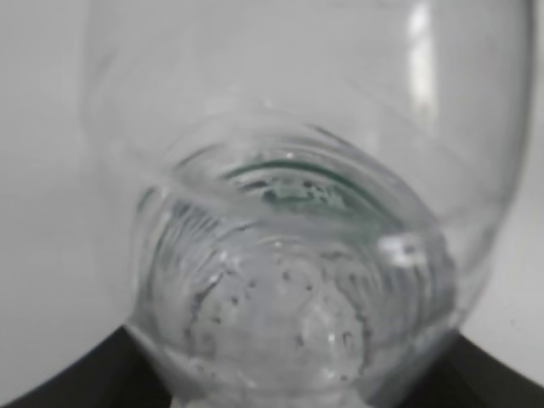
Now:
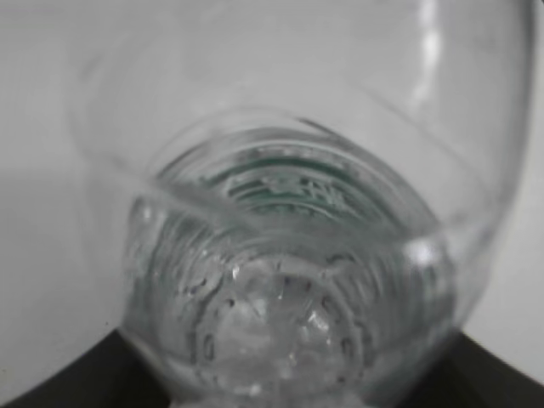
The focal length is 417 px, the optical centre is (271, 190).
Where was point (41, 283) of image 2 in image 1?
[155, 94]
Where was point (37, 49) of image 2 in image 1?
out of view
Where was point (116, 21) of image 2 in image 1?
out of view
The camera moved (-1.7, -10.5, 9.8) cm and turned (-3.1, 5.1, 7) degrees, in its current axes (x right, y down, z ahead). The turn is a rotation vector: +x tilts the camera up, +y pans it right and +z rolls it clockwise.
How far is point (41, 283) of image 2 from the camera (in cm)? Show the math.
In image 1: (155, 94)
Lens distortion: small
With the camera's turn undone = (155, 94) rotated by (3.1, -5.1, -7) degrees = (99, 85)
Parallax in y = 85 − 283 = -198 px
Pixels from centre = 85 − 190 = -105 px
Depth = (focal length × move down − pixels from centre × move ahead) / parallax = (417 × (-10.5) − (-105) × 9.8) / (-198) = (-4378.5 − (-1029)) / (-198) = -3349.5 / (-198) = 16.9 cm
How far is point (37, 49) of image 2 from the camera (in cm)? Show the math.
In image 1: out of view, so can't triangulate
Estimated depth ≈ 26.5 cm
